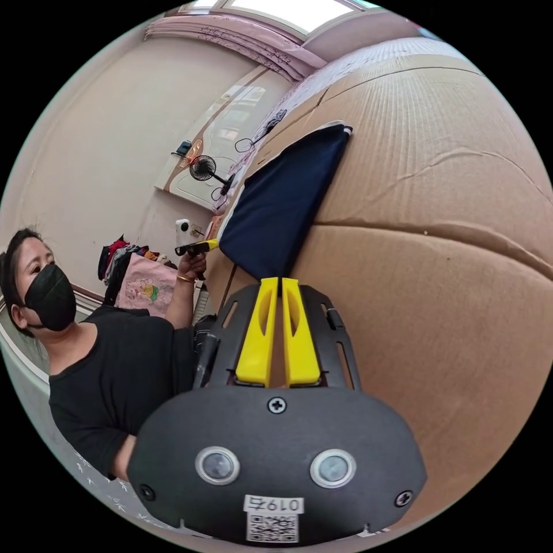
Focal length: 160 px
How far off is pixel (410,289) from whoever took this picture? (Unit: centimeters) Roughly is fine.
about 12 centimeters
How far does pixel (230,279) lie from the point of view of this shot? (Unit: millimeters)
about 507 millimeters
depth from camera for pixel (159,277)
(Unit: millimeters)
about 1188 millimeters
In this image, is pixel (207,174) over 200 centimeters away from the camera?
no
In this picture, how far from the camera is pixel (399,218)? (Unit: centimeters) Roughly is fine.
about 14 centimeters
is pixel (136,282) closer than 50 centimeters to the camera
no
